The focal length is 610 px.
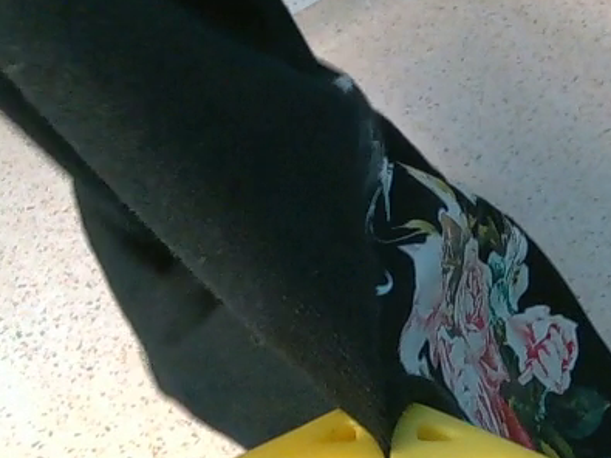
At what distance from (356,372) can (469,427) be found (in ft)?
0.055

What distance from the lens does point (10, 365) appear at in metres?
0.447

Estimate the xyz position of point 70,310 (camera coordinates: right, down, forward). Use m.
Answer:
(-0.168, 0.058, 0.463)

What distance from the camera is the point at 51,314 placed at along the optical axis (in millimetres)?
464

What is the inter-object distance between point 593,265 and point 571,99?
0.157m

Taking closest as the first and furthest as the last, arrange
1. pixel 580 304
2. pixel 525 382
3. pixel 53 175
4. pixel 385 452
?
pixel 385 452, pixel 525 382, pixel 580 304, pixel 53 175

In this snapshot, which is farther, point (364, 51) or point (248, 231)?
point (364, 51)

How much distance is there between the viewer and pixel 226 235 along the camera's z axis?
8.1cm

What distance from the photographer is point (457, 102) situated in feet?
1.632

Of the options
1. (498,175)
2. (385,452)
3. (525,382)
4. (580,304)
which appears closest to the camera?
(385,452)

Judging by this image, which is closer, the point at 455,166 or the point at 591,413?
the point at 591,413

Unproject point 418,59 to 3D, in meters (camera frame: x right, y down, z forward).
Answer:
(0.103, -0.154, 0.537)

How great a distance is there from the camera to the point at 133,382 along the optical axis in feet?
1.369

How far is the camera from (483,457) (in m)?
0.071

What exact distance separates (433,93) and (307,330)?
0.460 meters

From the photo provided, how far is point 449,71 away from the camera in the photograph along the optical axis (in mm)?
520

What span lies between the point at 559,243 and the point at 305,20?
34.3 centimetres

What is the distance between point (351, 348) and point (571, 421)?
0.942 feet

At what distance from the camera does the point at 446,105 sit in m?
0.498

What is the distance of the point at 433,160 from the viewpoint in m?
0.467

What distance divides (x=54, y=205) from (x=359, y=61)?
0.953 feet

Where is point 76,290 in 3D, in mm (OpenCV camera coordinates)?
(-168, 45, 472)
